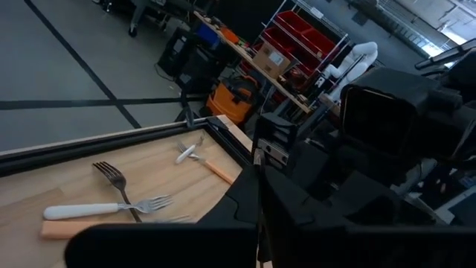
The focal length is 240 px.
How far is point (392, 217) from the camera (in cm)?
14.6
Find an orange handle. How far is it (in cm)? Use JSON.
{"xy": [222, 176], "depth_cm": 58.5}
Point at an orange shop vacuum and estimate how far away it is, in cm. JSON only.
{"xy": [232, 100], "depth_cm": 268.4}
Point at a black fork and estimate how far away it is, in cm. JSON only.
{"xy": [109, 171], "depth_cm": 39.2}
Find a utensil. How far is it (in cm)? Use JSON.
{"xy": [56, 212], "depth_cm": 30.4}
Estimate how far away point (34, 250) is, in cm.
26.7
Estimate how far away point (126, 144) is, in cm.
46.8
